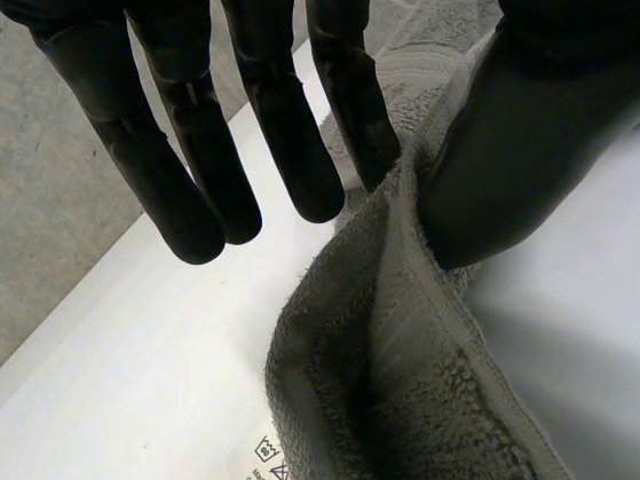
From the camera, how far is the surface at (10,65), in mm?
roughly 546 mm
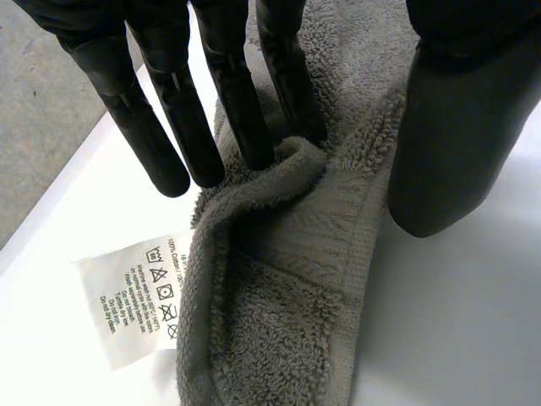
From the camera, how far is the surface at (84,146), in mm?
roughly 578 mm
